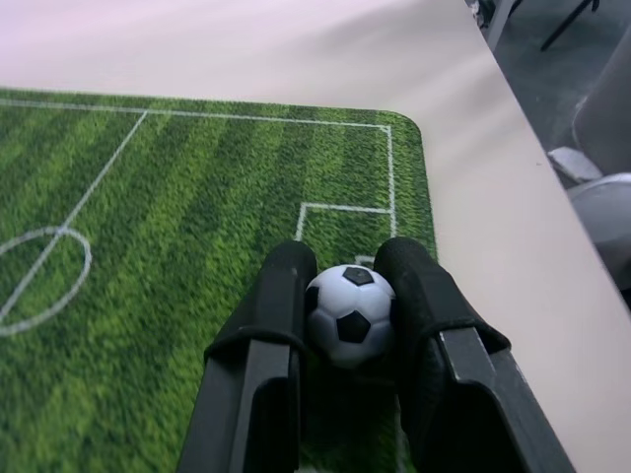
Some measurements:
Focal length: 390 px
Find the distance between the point at (237,171) and the camera. Report lengths in cm.
Roughly 14.8 centimetres from the viewpoint.

Find the distance between the soccer ball at (349,312) and the camera. Report lengths in cm.
Roughly 7.5 centimetres.

Compute the depth of the point at (57,112) in camera coordinates. Report lengths in cm.
Depth: 18.6 centimetres.

